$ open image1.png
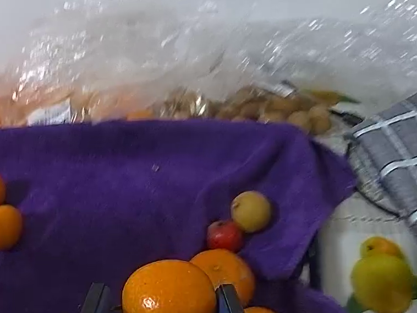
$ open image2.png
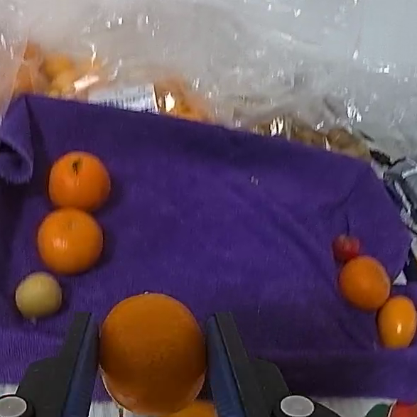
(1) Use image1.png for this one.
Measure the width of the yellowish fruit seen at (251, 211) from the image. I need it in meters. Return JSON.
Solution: {"answer_m": 0.03}
